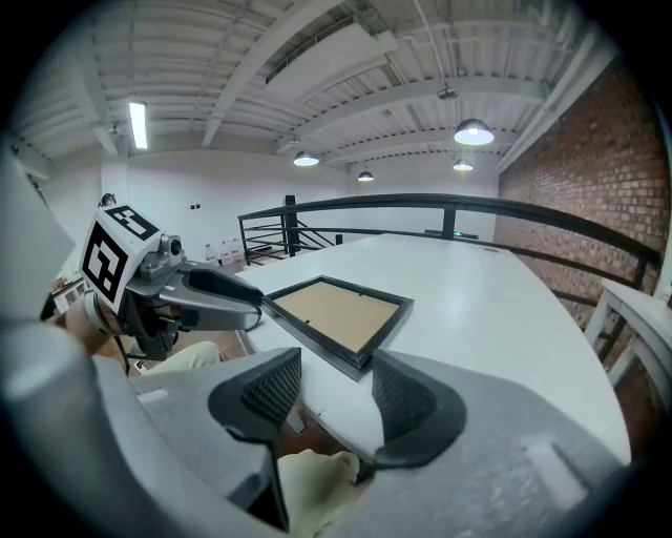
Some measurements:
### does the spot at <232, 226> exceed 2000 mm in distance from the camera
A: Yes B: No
A

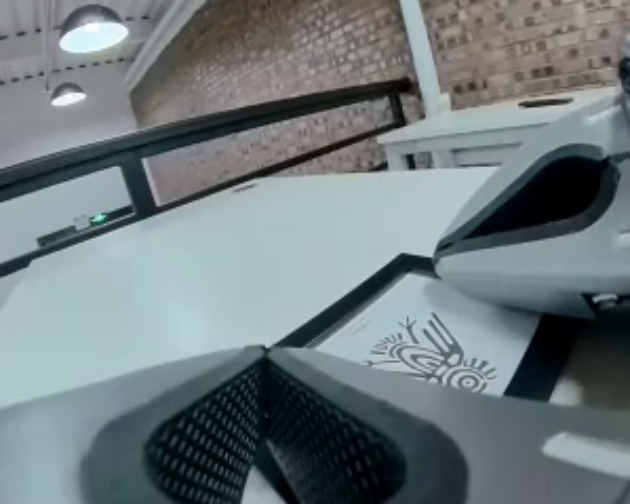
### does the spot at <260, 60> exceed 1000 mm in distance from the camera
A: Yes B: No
A

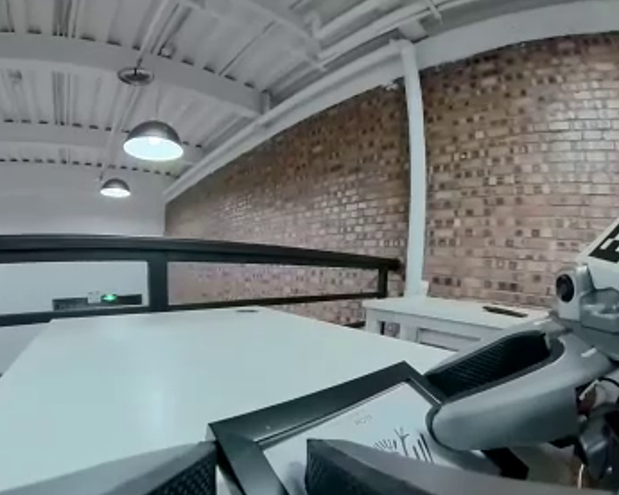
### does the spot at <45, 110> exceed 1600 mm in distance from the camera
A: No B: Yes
B

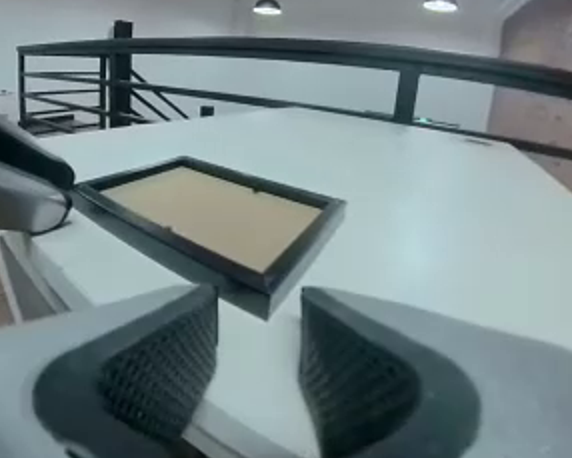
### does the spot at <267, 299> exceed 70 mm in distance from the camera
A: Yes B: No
A

